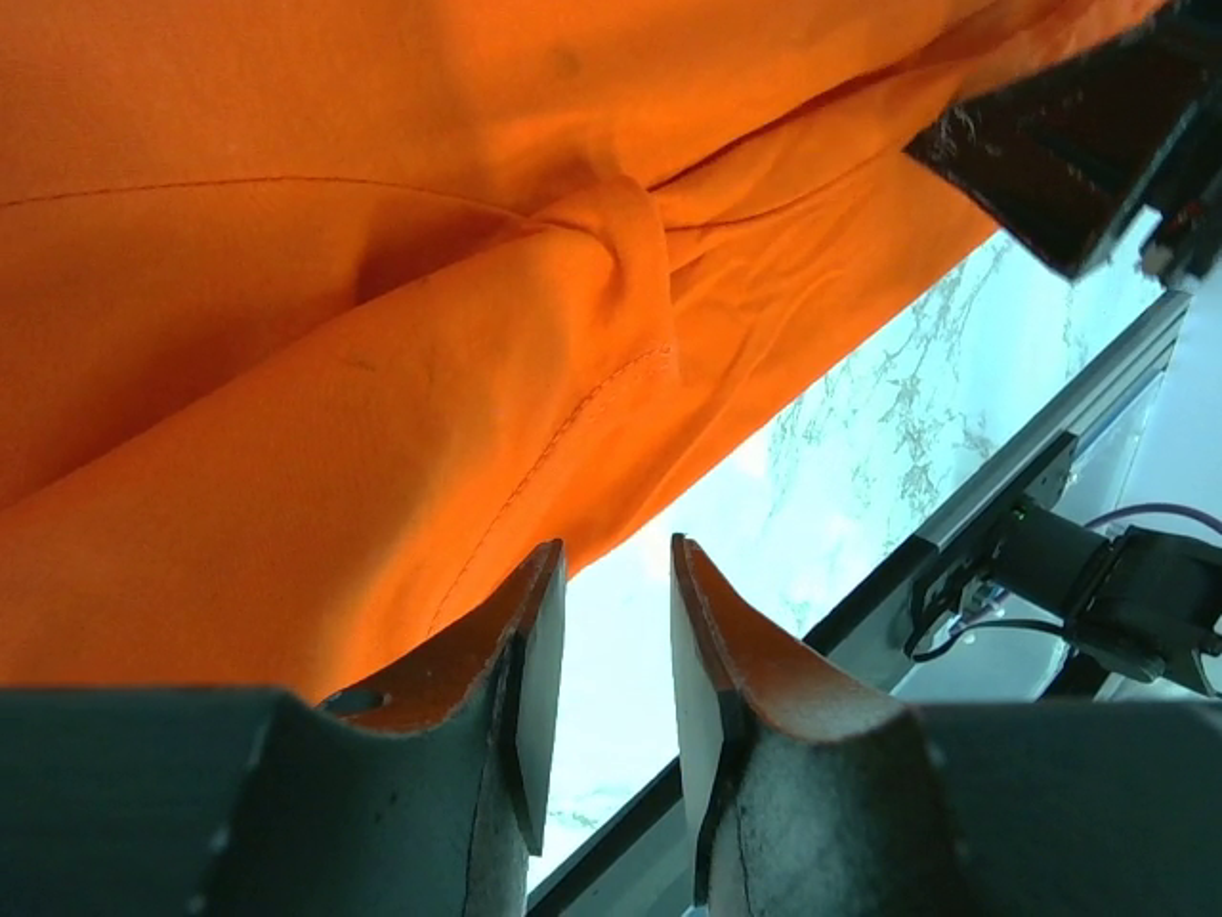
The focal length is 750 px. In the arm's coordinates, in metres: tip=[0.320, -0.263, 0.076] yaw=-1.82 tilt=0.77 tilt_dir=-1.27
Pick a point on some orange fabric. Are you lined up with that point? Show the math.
Orange fabric: at (392, 295)
Spot straight below the gripper: (510, 481)
Gap right in the image ≈ -0.019 m
Gap up in the image ≈ 0.046 m
Image right, in the arm's axes = (cos(yaw), sin(yaw)) = (cos(-1.82), sin(-1.82)) = (-0.247, -0.969)
Image up, in the arm's axes = (-sin(yaw), cos(yaw)) = (0.969, -0.247)
Move = gap right · image right + gap up · image up = -0.019 · (-0.247, -0.969) + 0.046 · (0.969, -0.247) = (0.049, 0.007) m
Target = tip + move = (0.320, -0.263) + (0.049, 0.007) = (0.369, -0.256) m
Distance to move = √(0.049² + 0.007²) = 0.049 m
Lined up (within 0.02 m)? 0.049 ≥ 0.02, so no
